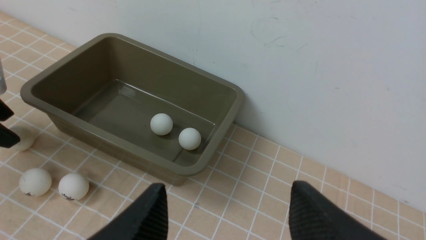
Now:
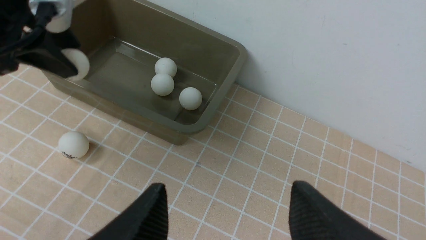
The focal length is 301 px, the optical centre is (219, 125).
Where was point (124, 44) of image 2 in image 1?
[127, 86]
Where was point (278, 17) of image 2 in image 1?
[273, 63]
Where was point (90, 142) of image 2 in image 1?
[90, 184]
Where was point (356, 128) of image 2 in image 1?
[353, 168]
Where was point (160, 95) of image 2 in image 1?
[159, 135]
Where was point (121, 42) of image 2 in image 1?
[124, 84]
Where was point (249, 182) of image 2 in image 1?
[247, 224]
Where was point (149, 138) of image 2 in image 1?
[148, 178]
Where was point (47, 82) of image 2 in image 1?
[50, 124]
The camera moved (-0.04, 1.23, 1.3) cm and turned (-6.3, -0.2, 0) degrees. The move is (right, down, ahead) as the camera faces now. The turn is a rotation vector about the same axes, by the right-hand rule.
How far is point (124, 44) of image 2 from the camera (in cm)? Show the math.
Same point in image 1: (127, 86)
Lens distortion: small
With the camera's turn undone = (127, 86) rotated by (6.3, 0.2, 0) degrees = (126, 52)
Disparity in y = 52 - 44 = 8 px, too small to triangulate
Depth: about 61.6 cm
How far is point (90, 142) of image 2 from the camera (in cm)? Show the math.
Same point in image 1: (90, 184)
Lens distortion: small
With the camera's turn undone = (90, 184) rotated by (6.3, 0.2, 0) degrees = (93, 150)
Disparity in y = 150 - 142 = 8 px, too small to triangulate
Depth: about 46.7 cm
